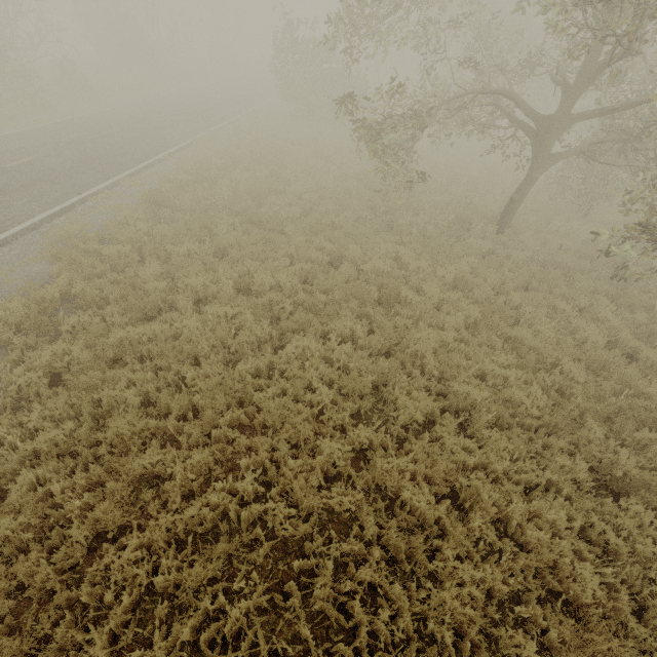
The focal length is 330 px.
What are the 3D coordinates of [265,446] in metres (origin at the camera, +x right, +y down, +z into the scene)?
(-1.01, 1.89, 5.28)

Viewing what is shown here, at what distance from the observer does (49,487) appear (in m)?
4.45

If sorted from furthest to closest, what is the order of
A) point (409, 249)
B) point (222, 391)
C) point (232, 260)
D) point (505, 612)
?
point (409, 249) > point (232, 260) > point (222, 391) > point (505, 612)

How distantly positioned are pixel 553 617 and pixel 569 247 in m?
12.1

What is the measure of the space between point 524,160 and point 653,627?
2321 cm

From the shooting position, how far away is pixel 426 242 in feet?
34.4

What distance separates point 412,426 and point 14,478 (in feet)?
19.9

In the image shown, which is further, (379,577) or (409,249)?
(409,249)

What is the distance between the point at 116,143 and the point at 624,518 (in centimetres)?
2091

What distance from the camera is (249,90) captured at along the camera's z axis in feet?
100

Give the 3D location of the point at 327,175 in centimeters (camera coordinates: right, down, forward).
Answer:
(-2, -700, 1498)

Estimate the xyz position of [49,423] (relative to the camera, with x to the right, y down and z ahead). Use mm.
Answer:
(-4202, 1432, 4953)

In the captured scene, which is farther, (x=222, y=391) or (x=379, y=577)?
(x=222, y=391)

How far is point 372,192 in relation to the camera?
46.1ft

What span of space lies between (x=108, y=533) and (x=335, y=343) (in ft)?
15.3

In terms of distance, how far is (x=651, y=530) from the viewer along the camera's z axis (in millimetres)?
4707

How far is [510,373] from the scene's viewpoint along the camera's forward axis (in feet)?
22.1

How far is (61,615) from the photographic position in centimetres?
365

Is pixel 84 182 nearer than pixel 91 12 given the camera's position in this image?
Yes

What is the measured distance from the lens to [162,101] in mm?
23484

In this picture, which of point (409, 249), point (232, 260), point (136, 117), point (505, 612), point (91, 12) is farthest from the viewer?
point (91, 12)

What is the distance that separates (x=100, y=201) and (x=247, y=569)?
1217 centimetres

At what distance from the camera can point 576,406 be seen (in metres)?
6.51
